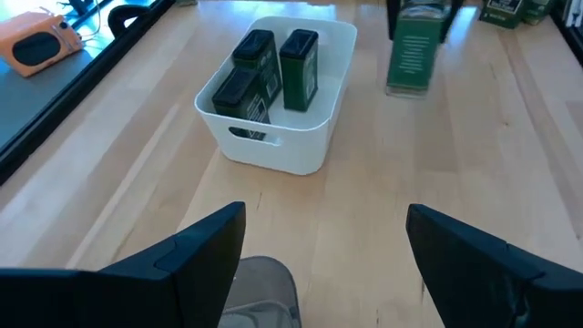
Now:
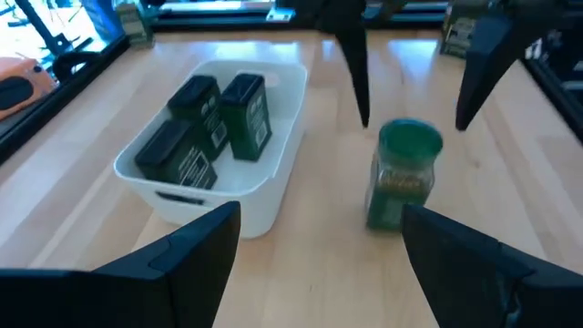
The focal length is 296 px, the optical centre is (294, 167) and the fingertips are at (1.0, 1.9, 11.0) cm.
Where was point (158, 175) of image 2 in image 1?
[232, 113]
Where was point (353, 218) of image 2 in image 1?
[393, 163]
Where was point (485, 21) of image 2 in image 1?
out of view
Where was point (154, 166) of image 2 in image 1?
[230, 105]
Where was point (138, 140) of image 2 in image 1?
[212, 83]
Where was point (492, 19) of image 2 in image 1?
out of view
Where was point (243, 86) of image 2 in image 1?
[301, 40]
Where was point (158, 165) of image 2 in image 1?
[234, 104]
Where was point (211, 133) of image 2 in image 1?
[266, 84]
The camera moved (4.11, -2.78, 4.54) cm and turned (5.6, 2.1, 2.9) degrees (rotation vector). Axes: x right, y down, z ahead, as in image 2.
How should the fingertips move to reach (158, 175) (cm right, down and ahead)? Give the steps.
In image 1: (232, 113)
Lens distortion: small
Without the rotation = (232, 113) rotated by (-5.6, -2.1, -2.9) degrees = (220, 146)
Parallax in x = 220 - 158 = 62 px
Pixels from centre = 220 - 294 = -74 px
Depth = (focal length * move right - pixels from centre * move ahead) / parallax = (296 * 4.11 - (-74) * 4.54) / 62 = (1216.56 - (-335.96)) / 62 = 1552.52 / 62 = 25.0 cm
Right of the camera = (x - centre x) * depth / focal length = (158 - 294) * 25.0 / 296 = -11.5 cm
Down from the camera = (y - centre y) * depth / focal length = (175 - 167) * 25.0 / 296 = 0.7 cm
From the fingertips = (right, down, depth) - fingertips = (-11.5, 0.7, 25.0) - (1.0, 1.9, 11.0) = (-12.5, -1.2, 14.0) cm
Would closing now pinch that exact spot? no
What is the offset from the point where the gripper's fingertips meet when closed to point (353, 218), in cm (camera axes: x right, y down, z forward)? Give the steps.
In image 1: (393, 163)
Lens distortion: small
Without the rotation = (393, 163) rotated by (-5.6, -2.1, -2.9) degrees = (382, 187)
Parallax in y = 187 - 218 = -31 px
Pixels from centre = 187 - 167 = 20 px
Depth = (focal length * move down - pixels from centre * move ahead) / parallax = (296 * (-2.78) - 20 * 4.54) / (-31) = (-822.88 - 90.8) / (-31) = -913.68 / (-31) = 29.5 cm
Right of the camera = (x - centre x) * depth / focal length = (353 - 294) * 29.5 / 296 = 5.9 cm
Down from the camera = (y - centre y) * depth / focal length = (218 - 167) * 29.5 / 296 = 5.1 cm
From the fingertips = (right, down, depth) - fingertips = (5.9, 5.1, 29.5) - (1.0, 1.9, 11.0) = (4.9, 3.2, 18.5) cm
Would closing now pinch that exact spot? no
